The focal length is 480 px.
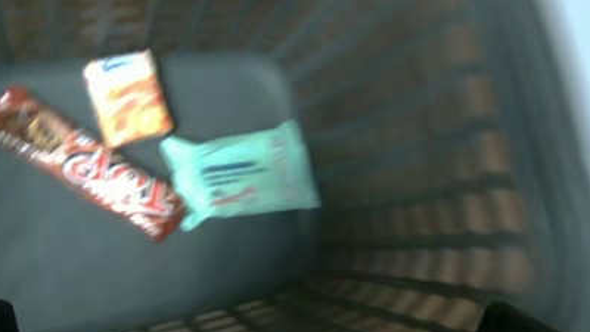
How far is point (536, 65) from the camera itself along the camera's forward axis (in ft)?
0.889

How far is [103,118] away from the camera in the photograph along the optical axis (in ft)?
1.279

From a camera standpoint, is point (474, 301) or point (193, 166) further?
point (193, 166)

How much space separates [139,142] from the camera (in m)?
0.402

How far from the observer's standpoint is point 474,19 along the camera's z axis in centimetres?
29.5

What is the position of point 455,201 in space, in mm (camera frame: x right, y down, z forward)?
(103, 23, 326)

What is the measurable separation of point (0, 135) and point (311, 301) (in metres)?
0.279

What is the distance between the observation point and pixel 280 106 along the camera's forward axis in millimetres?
469

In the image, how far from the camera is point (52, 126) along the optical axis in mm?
371

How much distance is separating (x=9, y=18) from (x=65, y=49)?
0.060 metres

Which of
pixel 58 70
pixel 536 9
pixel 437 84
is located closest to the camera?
pixel 536 9

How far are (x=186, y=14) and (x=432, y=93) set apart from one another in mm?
191

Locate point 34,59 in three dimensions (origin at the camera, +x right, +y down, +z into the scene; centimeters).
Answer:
(-21.3, -8.7, 36.9)

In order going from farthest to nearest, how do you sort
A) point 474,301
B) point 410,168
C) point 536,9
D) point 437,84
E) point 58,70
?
point 58,70, point 410,168, point 437,84, point 474,301, point 536,9

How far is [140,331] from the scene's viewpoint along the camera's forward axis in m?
0.361

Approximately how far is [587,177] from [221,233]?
27.1cm

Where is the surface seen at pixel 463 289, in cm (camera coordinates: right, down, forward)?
(10.2, 7.6, 30.6)

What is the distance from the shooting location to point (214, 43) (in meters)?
0.421

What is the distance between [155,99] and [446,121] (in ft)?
0.766

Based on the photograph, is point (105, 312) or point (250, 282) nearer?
point (105, 312)

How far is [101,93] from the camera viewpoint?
392mm

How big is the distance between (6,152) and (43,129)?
0.113 feet

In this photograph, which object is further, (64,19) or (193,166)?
(193,166)
